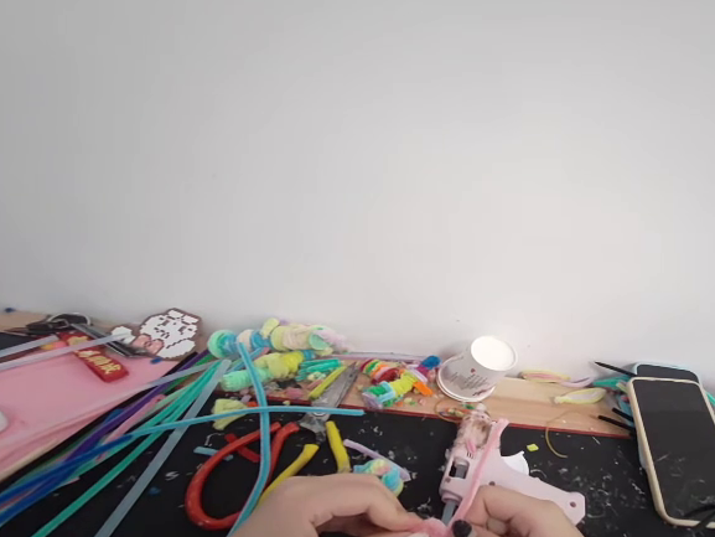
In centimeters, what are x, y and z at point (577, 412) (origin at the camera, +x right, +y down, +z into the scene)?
(23.4, 21.2, 36.9)

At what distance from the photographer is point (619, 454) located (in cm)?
31.5

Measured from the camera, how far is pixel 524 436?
1.136ft

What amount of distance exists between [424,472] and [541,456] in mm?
113

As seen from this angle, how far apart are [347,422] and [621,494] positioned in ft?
0.853

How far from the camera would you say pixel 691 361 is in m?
0.383

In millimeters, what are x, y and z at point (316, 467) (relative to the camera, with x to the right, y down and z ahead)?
(-30, 212, 328)

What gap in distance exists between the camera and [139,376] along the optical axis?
0.436m

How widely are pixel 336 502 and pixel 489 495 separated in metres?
0.090

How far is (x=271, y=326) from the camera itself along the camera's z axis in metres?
0.446

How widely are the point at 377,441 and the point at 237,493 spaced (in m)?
0.107

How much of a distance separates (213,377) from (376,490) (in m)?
0.230

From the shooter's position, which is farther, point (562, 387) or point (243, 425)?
point (562, 387)

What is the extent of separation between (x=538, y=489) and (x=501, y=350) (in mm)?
155

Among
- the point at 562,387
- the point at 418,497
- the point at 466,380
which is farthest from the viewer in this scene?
the point at 562,387

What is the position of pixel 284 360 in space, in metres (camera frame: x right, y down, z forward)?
(-0.067, 0.124, 0.430)

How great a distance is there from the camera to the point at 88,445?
1.129 ft

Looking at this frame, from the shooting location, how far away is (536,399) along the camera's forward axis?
39.3 centimetres

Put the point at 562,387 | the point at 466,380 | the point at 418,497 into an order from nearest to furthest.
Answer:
the point at 418,497 < the point at 466,380 < the point at 562,387

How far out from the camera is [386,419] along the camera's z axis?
0.374 meters

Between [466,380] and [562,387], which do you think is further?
[562,387]

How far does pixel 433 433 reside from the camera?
0.356m
